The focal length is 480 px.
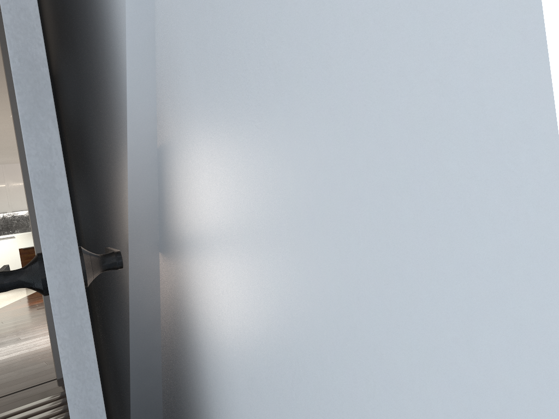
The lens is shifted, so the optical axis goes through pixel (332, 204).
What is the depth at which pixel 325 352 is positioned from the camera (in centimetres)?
36

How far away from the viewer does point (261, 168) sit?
42cm

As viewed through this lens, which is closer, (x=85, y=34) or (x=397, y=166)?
(x=397, y=166)

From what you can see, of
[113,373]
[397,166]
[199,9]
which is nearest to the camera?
[397,166]

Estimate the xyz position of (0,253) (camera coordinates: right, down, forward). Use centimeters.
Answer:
(-676, 100, 977)

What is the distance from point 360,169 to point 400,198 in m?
0.04

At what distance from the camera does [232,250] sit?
1.70 ft

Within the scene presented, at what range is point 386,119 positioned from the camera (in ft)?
0.85

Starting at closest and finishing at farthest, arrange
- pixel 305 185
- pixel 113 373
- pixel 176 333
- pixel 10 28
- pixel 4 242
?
1. pixel 305 185
2. pixel 10 28
3. pixel 176 333
4. pixel 113 373
5. pixel 4 242

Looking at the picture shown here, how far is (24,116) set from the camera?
0.59 meters

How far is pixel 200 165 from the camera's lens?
1.90 ft

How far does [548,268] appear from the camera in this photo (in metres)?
0.19

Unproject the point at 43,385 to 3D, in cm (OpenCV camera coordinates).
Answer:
(-190, 120, 316)

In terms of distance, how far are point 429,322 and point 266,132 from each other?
0.71 ft

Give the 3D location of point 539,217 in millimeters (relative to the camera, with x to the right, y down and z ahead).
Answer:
(81, 5, 187)

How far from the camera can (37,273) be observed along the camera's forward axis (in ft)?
2.09

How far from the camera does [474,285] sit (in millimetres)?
222

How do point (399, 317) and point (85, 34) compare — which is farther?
point (85, 34)

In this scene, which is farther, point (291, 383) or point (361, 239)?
point (291, 383)

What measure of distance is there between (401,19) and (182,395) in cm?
86

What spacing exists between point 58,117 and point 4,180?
35.2ft

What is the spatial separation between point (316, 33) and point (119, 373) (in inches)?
43.0

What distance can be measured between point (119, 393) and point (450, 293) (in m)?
1.18
